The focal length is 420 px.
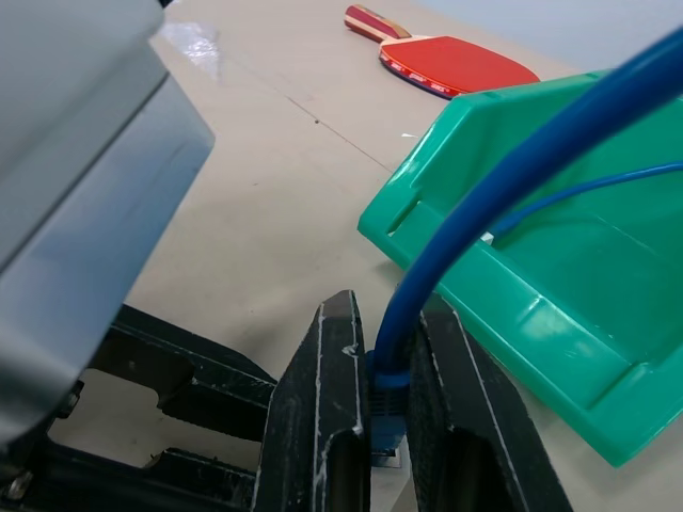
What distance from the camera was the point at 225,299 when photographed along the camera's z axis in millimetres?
169

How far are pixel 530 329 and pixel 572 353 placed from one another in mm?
13

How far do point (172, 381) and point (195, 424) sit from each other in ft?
0.04

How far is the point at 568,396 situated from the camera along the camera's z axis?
119mm

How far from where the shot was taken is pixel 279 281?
0.18 m

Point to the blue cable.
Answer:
[503, 177]

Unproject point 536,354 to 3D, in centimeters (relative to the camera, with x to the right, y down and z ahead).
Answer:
(6.0, 2.9, 12.5)

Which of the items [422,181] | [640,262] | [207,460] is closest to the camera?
[207,460]

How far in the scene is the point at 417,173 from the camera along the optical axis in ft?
0.48

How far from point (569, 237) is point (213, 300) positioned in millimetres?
187

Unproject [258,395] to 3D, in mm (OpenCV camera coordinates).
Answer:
(-19, 35, 105)

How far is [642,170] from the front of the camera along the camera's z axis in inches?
8.38

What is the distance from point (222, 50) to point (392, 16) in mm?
305

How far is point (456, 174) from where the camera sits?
15.9 centimetres

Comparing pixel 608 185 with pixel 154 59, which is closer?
pixel 154 59

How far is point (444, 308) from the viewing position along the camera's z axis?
0.08 meters

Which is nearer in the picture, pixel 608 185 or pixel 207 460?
pixel 207 460

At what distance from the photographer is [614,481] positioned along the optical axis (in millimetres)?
128
